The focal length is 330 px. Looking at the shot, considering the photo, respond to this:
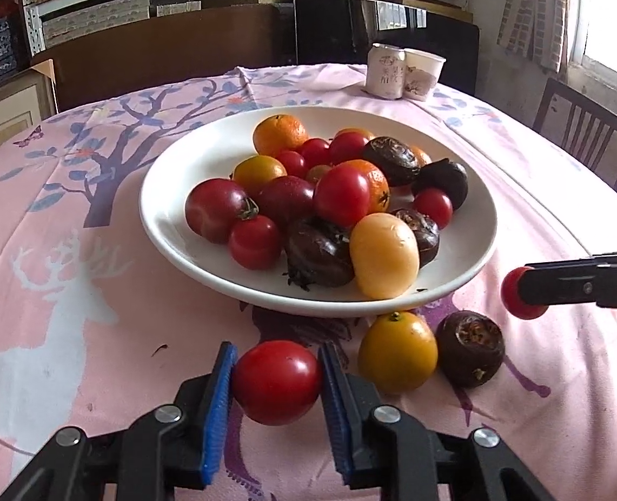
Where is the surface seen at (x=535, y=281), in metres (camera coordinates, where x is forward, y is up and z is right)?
(0.140, -0.014, 0.116)

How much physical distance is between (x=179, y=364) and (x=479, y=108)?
602mm

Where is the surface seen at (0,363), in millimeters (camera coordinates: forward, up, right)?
(123, -64, -179)

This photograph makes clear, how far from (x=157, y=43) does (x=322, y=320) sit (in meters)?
1.16

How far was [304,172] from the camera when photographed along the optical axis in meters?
0.25

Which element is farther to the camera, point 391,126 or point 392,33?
point 392,33

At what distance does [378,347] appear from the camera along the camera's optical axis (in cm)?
13.1

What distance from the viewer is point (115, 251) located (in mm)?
204

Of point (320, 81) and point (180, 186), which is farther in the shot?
point (320, 81)

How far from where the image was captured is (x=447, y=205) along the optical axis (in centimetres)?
21.6

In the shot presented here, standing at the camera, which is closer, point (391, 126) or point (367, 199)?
point (367, 199)

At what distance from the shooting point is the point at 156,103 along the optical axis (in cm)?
44.8

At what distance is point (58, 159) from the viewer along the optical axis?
12.48 inches

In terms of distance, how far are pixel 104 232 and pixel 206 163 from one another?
0.10m

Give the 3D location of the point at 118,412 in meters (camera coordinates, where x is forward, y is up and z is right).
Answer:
(0.124, -0.076, -0.088)

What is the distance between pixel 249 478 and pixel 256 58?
4.155 feet

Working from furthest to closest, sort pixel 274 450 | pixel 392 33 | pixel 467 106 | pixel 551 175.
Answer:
pixel 392 33 > pixel 467 106 > pixel 551 175 > pixel 274 450

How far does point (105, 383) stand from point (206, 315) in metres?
0.07

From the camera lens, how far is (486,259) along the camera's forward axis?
0.17m

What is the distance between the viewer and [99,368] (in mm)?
139

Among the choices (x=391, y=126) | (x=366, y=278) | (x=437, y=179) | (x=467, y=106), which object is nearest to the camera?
(x=366, y=278)

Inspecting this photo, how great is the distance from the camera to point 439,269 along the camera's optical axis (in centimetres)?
19.1

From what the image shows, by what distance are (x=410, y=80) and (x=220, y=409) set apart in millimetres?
573
